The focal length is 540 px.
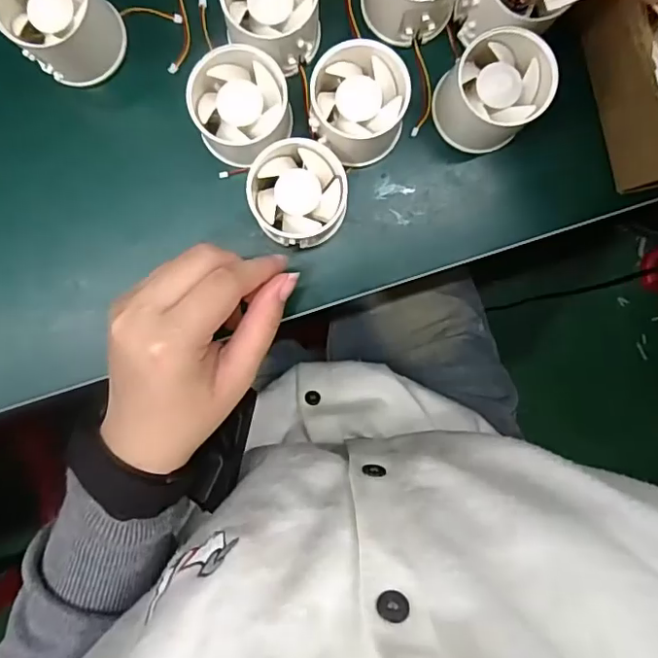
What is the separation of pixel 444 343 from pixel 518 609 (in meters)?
0.323

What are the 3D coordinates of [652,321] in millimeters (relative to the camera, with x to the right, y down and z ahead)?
(634, -20, 1095)

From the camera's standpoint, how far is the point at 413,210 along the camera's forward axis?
32.9 cm

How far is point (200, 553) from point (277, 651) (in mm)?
65

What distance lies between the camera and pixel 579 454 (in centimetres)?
87.5

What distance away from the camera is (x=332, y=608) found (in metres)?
0.224

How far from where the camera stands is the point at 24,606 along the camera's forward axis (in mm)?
303

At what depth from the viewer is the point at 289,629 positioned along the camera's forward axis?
217mm

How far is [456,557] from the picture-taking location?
0.236m

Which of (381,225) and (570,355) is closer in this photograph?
(381,225)

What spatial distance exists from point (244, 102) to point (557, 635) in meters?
0.271

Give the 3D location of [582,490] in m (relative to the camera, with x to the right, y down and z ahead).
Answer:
(0.118, 0.074, 0.266)

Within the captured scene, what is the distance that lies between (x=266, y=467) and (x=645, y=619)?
0.179 m

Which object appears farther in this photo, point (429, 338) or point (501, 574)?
point (429, 338)

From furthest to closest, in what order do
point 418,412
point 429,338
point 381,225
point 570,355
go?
point 570,355 → point 429,338 → point 418,412 → point 381,225

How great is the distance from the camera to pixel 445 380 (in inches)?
20.11

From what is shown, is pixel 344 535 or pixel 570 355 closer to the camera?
pixel 344 535

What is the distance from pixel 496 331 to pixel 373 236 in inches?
28.62

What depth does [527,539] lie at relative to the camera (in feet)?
0.778

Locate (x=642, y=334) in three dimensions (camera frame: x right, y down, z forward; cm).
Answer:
(61.7, 0.6, 110.0)

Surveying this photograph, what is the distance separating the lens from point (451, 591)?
225mm

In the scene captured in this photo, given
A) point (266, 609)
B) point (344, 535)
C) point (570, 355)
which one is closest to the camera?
point (266, 609)

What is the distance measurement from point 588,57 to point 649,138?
0.074m
